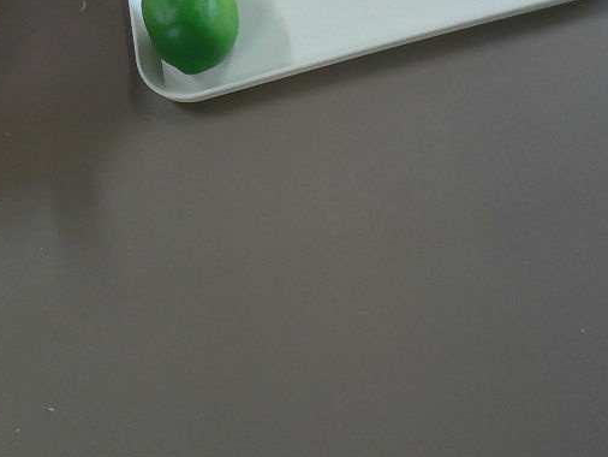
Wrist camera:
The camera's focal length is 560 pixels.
What depth does the camera see pixel 262,118 at (inches)? Answer in a sentence.
The distance between the lens and pixel 262,118 is 13.1 inches.

How far is pixel 596,200 from me, looking through this camera (inches)? Answer in a sentence.
Judging by eye, pixel 596,200 is 11.4 inches from the camera.

From this vantage point, how far off is pixel 380,99 (inches)? Answer in a sentence.
Pixel 380,99 appears at a camera distance of 12.7 inches.

How far is pixel 139,450 from where the picture was taken (inches)? Answer in a sentence.
The distance between the camera and pixel 139,450 comes out to 11.9 inches.

